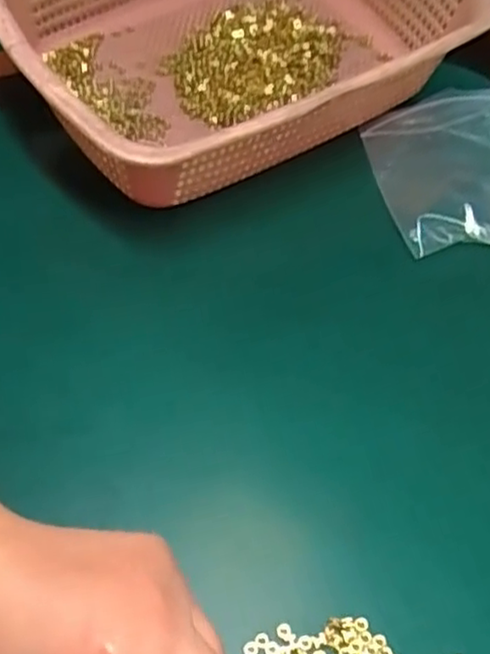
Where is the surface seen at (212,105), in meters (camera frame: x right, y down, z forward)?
(-0.025, -0.156, 0.490)

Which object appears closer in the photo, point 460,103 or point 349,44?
point 460,103

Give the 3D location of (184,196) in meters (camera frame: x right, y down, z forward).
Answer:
(-0.038, -0.079, 0.419)

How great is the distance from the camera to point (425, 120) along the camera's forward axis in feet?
1.604

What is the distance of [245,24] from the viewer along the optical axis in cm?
51.8

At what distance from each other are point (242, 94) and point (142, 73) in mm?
72

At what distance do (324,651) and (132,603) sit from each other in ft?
0.288

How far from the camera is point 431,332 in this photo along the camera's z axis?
447 millimetres

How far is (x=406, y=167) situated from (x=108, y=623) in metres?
0.351

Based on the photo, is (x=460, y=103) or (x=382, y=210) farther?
(x=460, y=103)

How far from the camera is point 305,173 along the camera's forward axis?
46.6cm

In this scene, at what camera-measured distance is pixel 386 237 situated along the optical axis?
16.23 inches

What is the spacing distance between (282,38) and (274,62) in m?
0.021

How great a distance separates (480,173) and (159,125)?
0.205 metres

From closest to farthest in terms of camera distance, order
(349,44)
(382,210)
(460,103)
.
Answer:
(382,210) → (460,103) → (349,44)

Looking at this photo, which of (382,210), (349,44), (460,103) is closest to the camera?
(382,210)

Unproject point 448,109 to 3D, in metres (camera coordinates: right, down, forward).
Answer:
(0.136, -0.146, 0.486)

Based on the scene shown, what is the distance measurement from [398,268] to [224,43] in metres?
0.224

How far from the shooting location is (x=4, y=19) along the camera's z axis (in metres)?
0.401

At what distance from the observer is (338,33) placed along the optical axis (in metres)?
0.537

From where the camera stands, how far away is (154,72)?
497 millimetres

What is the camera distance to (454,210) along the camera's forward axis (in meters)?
0.413
